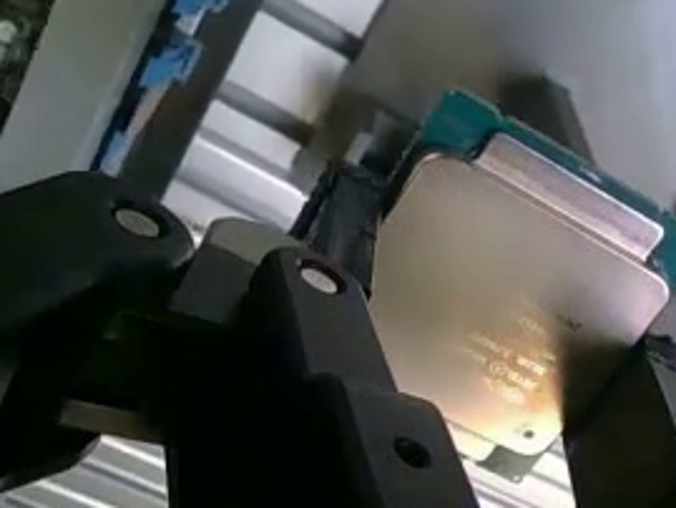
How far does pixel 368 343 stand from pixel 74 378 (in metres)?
0.030

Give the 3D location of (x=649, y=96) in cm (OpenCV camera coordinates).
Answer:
(12.0, -6.1, 37.7)

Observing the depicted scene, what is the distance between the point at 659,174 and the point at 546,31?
7.5cm

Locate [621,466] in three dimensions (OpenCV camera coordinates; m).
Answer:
(0.039, 0.030, 0.133)

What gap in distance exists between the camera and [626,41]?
14.51 inches

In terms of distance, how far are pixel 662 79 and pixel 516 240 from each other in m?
0.267

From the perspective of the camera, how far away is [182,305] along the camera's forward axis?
10.7 centimetres

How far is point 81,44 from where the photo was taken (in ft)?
0.697

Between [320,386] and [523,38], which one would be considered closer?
[320,386]

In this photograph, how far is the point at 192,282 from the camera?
112 mm

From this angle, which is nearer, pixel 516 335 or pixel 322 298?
pixel 322 298

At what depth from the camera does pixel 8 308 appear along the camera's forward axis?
89mm

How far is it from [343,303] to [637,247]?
0.159 ft

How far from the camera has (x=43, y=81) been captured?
0.217m

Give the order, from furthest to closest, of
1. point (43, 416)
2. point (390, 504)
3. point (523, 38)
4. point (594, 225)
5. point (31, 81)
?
1. point (523, 38)
2. point (31, 81)
3. point (594, 225)
4. point (43, 416)
5. point (390, 504)

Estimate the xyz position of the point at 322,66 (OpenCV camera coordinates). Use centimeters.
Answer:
(-0.5, -7.1, 38.8)

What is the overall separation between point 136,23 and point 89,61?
0.043 ft

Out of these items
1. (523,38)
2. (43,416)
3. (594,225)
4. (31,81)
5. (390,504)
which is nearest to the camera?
(390,504)

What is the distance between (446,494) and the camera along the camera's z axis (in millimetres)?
82

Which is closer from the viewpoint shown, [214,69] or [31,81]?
[31,81]

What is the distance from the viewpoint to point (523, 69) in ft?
1.235

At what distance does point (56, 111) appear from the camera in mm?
219

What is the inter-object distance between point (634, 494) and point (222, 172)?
0.991ft
